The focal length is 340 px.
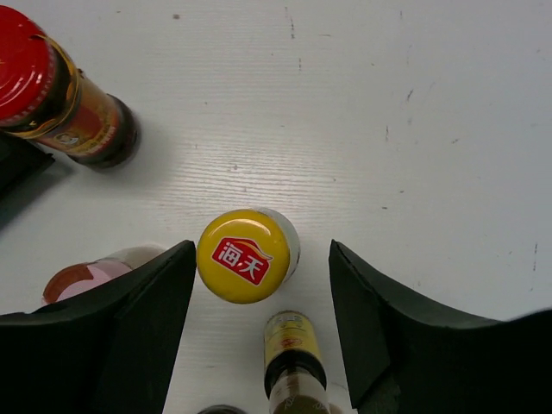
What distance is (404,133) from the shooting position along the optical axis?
313 mm

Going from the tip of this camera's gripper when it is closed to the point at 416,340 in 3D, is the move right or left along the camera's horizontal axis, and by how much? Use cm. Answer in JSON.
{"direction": "right", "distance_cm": 3.1}

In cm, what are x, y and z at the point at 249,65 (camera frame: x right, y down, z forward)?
(-2.5, -13.8, 31.7)

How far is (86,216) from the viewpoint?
0.30 metres

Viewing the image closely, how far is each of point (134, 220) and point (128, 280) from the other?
226mm

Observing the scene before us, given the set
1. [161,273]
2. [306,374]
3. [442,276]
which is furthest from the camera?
[442,276]

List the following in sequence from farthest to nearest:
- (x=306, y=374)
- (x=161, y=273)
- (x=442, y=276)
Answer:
(x=442, y=276) → (x=306, y=374) → (x=161, y=273)

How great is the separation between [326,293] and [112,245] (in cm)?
19.7

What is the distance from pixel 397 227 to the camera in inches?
12.03

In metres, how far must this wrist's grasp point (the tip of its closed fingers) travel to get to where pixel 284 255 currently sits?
0.03

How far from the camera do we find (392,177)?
1.015ft

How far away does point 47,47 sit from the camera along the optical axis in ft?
0.59

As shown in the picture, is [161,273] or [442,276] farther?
[442,276]

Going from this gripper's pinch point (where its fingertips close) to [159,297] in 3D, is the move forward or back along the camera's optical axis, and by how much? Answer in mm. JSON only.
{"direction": "back", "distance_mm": 45}

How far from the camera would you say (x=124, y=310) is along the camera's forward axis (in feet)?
0.27

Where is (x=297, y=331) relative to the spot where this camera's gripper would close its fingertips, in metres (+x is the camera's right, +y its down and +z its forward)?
(0.021, 0.066, 0.085)

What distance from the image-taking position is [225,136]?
0.31m

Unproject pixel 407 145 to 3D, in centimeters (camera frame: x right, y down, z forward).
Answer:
(12.2, -6.2, 31.2)

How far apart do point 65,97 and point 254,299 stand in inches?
6.81

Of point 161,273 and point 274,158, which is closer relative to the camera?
point 161,273

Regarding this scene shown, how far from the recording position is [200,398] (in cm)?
29.3

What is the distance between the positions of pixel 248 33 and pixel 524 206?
30.4 cm

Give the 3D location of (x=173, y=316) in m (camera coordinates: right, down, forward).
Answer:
(-0.036, 0.037, 0.119)

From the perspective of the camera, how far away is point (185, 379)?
0.29 meters

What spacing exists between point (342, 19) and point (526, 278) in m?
0.29

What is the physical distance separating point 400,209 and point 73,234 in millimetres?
298
